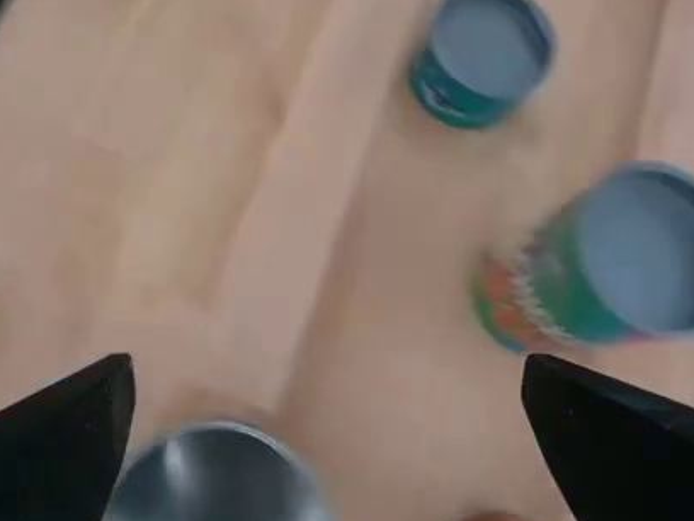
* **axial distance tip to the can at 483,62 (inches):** 7.3
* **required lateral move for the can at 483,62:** right
